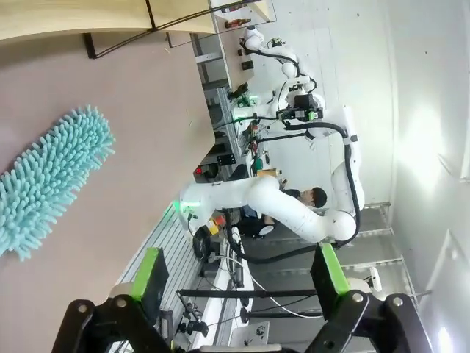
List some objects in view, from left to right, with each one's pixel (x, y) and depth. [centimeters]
1. light blue microfiber duster: [42, 180]; 33.5 cm
2. red bottle: [237, 23]; 192.8 cm

